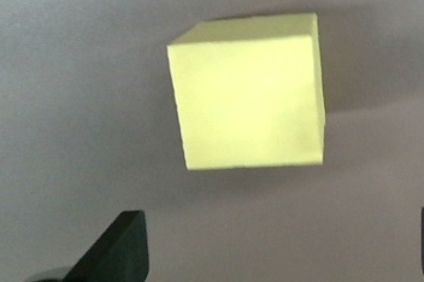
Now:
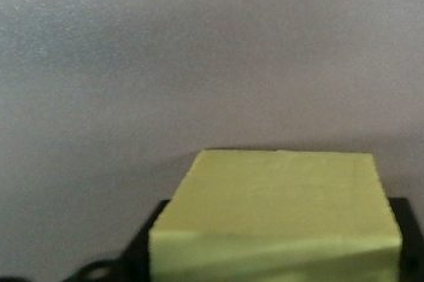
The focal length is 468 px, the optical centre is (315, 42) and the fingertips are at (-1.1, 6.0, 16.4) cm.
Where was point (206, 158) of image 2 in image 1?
[203, 24]
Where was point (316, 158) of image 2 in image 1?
[275, 17]
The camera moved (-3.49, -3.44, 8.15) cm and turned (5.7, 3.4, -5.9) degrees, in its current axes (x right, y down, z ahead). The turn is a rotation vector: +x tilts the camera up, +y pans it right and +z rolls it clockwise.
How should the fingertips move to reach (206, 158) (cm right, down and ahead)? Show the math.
Same point in image 1: (203, 24)
Lens distortion: small
Corrected for the turn = (203, 24) rotated by (-5.7, -3.4, 5.9) degrees = (173, 58)
Disparity in y = 58 − 158 = -100 px
Pixels from centre = 58 − 42 = 16 px
Depth = (focal length × move down − pixels from centre × move ahead) ÷ disparity = (468 × (-3.44) − 16 × 8.15) ÷ (-100) = (-1609.92 − 130.4) ÷ (-100) = -1740.32 ÷ (-100) = 17.4 cm
Right of the camera = (x − centre x) × depth ÷ focal length = (206 − 315) × 17.4 ÷ 468 = -4.1 cm
Down from the camera = (y − centre y) × depth ÷ focal length = (158 − 42) × 17.4 ÷ 468 = 4.3 cm
Offset = (right, down, depth) − fingertips = (-4.1, 4.3, 17.4) − (-1.1, 6.0, 16.4) = (-3.0, -1.7, 1.0) cm
Would closing now pinch that exact spot? maybe
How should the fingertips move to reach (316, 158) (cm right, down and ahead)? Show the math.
Same point in image 1: (275, 17)
Lens distortion: small
Corrected for the turn = (275, 17) rotated by (-5.7, -3.4, 5.9) degrees = (247, 58)
Disparity in y = 58 − 158 = -100 px
Pixels from centre = 58 − 42 = 16 px
Depth = (focal length × move down − pixels from centre × move ahead) ÷ disparity = (468 × (-3.44) − 16 × 8.15) ÷ (-100) = (-1609.92 − 130.4) ÷ (-100) = -1740.32 ÷ (-100) = 17.4 cm
Right of the camera = (x − centre x) × depth ÷ focal length = (316 − 315) × 17.4 ÷ 468 = 0.0 cm
Down from the camera = (y − centre y) × depth ÷ focal length = (158 − 42) × 17.4 ÷ 468 = 4.3 cm
Offset = (right, down, depth) − fingertips = (0.0, 4.3, 17.4) − (-1.1, 6.0, 16.4) = (1.1, -1.7, 1.0) cm
Would closing now pinch that exact spot? maybe
